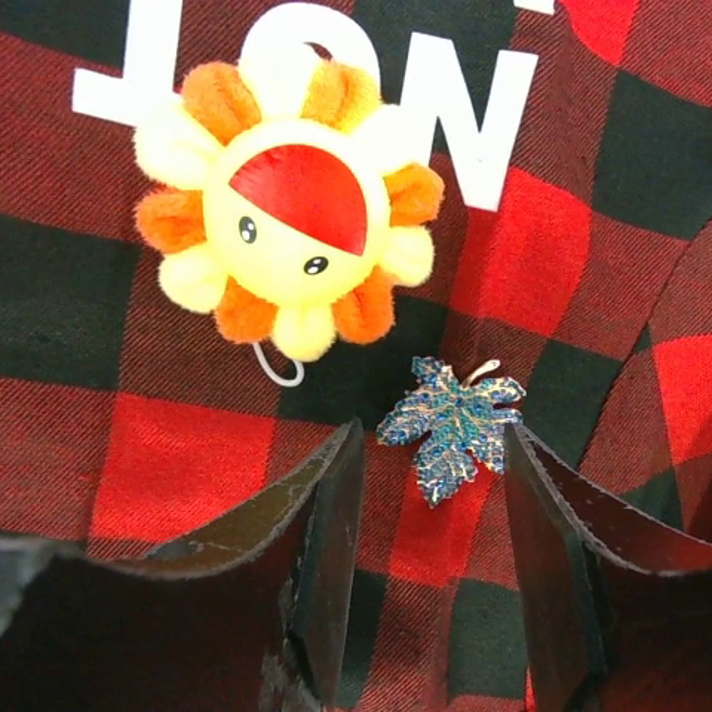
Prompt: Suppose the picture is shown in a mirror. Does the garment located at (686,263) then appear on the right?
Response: no

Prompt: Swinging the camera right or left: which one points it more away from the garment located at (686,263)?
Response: left

